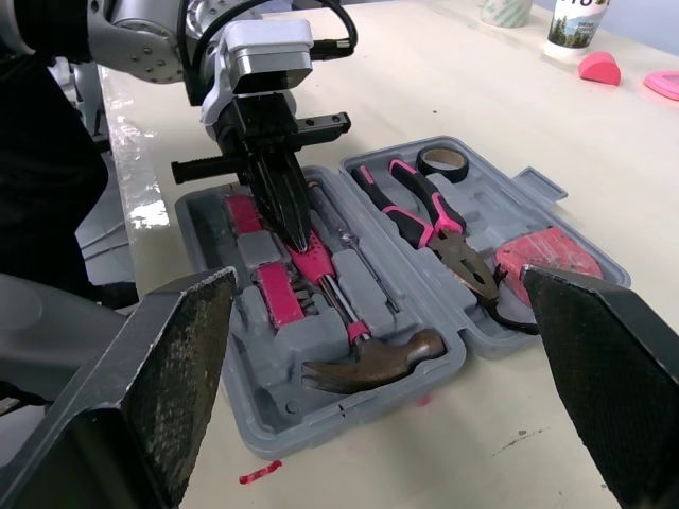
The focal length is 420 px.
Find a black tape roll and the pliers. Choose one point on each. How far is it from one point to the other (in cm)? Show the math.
Black tape roll: pixel (447, 161), depth ≈ 34.6 cm
Pliers: pixel (444, 238), depth ≈ 28.1 cm
Difference across the image ≈ 6.9 cm
Depth difference = 34.6 - 28.1 = 6.5 cm
Total distance = sqrt(difference across the image^2 + depth difference^2) = sqrt(6.9^2 + 6.5^2) = 9.5 cm
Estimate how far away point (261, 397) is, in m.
0.204
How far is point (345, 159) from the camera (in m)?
0.334
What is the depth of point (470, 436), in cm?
20.1
